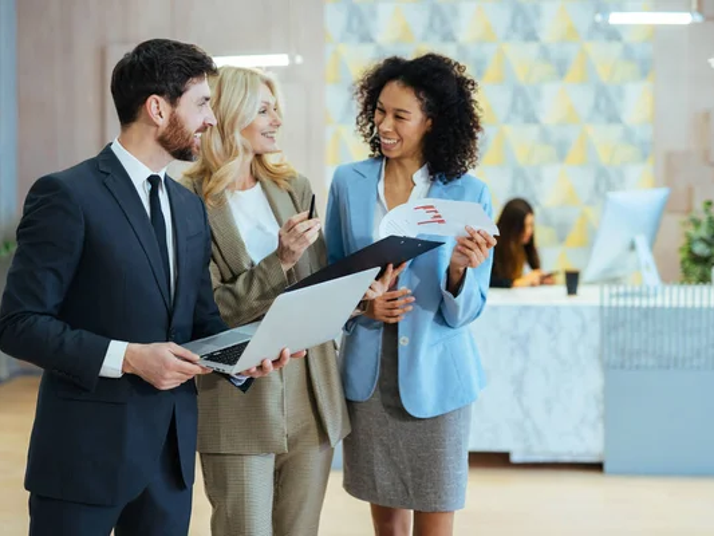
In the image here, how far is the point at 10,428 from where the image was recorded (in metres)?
6.09

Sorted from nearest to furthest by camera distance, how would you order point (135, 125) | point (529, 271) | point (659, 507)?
point (135, 125)
point (659, 507)
point (529, 271)

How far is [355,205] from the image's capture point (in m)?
2.85

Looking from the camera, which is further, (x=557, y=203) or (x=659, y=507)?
(x=557, y=203)

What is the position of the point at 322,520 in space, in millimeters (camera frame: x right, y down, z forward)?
(-144, 1046, 4482)

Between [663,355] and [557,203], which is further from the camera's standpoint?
[557,203]

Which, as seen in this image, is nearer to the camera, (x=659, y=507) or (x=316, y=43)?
(x=659, y=507)

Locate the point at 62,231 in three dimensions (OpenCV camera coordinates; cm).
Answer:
(-54, -7, 197)

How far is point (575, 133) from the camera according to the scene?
731 centimetres

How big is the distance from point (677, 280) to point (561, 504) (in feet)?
10.3

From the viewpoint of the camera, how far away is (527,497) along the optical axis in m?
4.74

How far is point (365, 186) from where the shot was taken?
287cm

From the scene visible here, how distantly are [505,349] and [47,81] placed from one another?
13.6 ft

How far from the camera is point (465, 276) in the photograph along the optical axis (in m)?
2.75

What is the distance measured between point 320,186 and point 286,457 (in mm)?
4864

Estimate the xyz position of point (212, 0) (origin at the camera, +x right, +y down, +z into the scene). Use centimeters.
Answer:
(-99, -184, 745)

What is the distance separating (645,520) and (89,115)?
15.8ft

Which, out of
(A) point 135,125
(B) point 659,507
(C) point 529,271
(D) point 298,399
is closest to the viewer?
(A) point 135,125

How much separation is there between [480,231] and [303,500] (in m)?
0.80

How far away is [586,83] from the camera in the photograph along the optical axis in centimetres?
728

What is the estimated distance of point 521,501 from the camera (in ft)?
15.4

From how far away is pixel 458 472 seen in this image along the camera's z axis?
2.87 meters

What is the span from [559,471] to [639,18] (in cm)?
283
